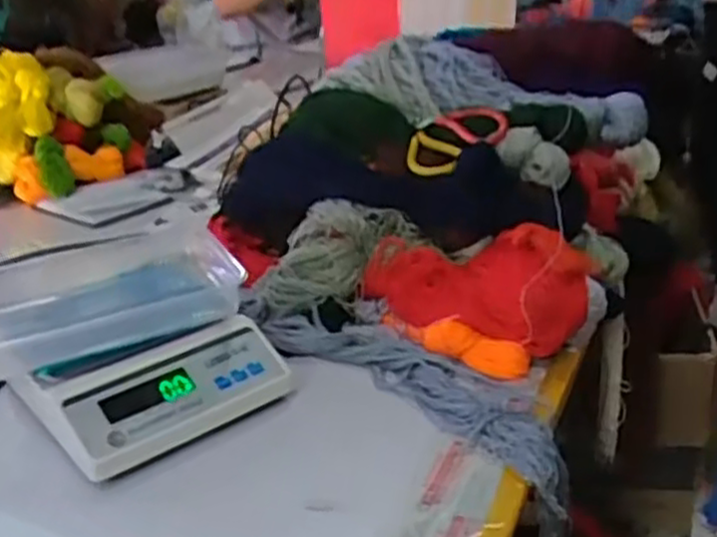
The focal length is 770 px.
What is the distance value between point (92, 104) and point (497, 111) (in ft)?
2.505

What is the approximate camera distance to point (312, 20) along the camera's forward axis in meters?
2.425

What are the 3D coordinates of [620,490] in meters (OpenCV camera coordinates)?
(0.433, 0.367, 1.226)

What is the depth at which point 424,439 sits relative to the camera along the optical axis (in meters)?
0.629

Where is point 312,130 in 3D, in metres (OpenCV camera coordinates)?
(-0.050, -0.153, 0.875)

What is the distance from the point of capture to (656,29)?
1824 mm

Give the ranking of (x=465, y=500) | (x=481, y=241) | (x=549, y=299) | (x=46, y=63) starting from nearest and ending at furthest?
(x=465, y=500) < (x=549, y=299) < (x=481, y=241) < (x=46, y=63)

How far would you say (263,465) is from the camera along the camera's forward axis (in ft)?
2.004

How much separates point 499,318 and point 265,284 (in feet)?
0.893

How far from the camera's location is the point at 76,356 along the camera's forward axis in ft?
2.192

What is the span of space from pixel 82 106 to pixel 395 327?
802 mm

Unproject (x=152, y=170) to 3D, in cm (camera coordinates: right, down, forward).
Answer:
(-33.1, -15.6, 128.6)

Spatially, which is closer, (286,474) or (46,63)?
(286,474)

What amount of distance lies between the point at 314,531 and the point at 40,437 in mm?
270

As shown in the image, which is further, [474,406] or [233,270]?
[233,270]

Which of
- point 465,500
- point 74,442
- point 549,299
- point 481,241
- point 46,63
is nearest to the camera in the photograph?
point 465,500

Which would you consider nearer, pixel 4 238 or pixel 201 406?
pixel 201 406

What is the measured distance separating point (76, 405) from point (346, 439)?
0.711 ft

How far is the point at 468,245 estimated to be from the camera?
30.87 inches

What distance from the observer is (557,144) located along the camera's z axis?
2.600ft

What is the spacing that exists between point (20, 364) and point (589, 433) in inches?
25.76

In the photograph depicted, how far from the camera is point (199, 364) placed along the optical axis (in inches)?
26.89

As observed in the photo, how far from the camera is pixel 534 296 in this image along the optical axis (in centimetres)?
68.7
